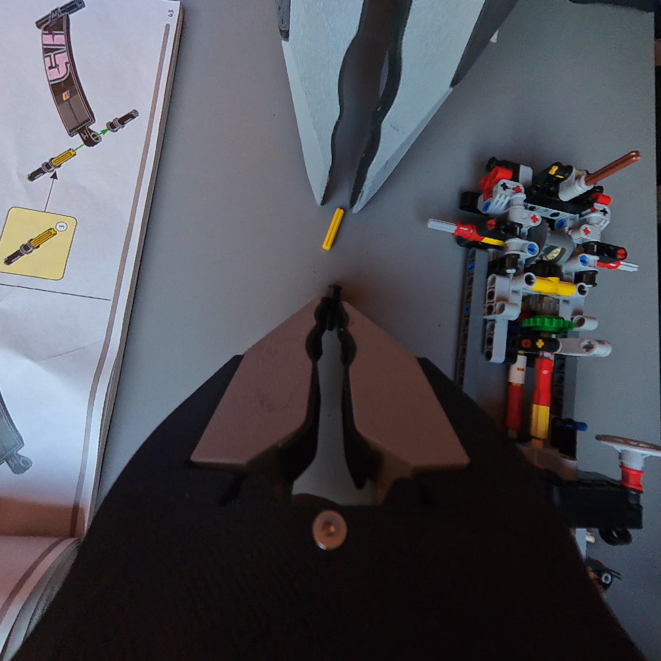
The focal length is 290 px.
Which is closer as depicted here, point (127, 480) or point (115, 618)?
point (115, 618)

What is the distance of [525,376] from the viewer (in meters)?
0.173

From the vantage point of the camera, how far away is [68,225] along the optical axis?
0.433ft

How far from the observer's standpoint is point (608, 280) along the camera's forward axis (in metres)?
0.186

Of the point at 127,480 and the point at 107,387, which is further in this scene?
the point at 107,387

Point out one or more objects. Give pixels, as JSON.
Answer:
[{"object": "small black pin", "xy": [334, 302]}]

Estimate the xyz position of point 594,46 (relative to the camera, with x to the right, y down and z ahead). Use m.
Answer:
(0.183, -0.196, 0.195)

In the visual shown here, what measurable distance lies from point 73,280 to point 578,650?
0.615ft

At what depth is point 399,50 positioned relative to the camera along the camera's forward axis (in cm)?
10.4

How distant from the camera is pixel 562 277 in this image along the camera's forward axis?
6.19 inches

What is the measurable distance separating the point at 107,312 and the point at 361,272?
125mm

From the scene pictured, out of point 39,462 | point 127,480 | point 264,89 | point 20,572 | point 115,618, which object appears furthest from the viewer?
point 264,89

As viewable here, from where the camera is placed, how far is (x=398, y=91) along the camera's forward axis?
110 millimetres

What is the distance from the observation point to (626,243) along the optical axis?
191 mm

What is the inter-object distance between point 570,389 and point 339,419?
136 millimetres

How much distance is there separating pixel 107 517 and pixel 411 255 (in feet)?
0.531

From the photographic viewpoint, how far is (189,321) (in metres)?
0.142

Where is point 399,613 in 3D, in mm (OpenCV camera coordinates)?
(10, 41, 41)
